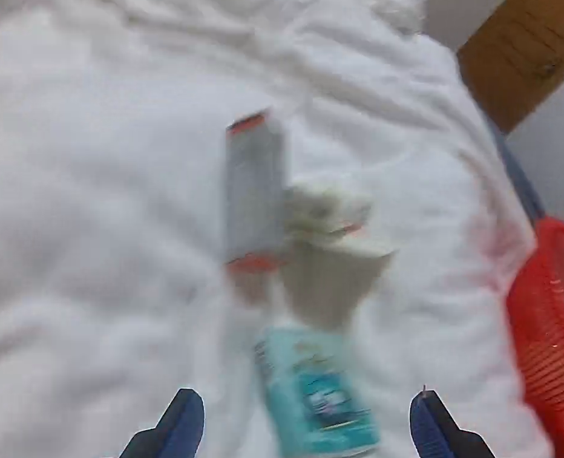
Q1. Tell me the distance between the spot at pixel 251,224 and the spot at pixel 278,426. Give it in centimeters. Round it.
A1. 11

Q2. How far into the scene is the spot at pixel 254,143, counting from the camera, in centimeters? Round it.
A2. 24

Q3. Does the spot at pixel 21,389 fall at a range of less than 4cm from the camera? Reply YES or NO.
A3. NO

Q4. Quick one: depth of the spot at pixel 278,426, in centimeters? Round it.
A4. 17

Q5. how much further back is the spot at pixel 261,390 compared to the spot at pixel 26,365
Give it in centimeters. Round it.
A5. 7

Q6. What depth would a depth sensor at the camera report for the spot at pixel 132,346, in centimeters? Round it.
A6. 14

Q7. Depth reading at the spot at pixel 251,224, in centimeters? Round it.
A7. 21

